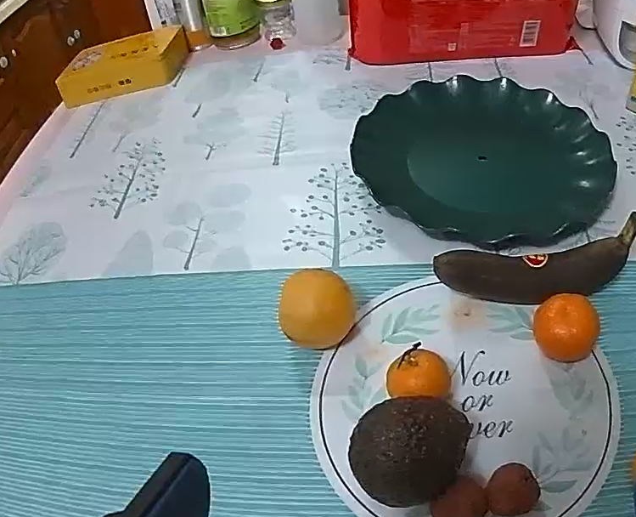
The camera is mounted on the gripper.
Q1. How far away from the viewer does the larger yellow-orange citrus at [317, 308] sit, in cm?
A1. 33.1 cm

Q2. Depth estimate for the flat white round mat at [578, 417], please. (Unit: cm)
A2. 29.0 cm

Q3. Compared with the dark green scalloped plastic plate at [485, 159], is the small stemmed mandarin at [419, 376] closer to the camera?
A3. yes

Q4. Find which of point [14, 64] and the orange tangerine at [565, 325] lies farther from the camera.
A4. point [14, 64]

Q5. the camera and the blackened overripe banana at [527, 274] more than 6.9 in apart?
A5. yes

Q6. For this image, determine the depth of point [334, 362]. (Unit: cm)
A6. 34.8 cm

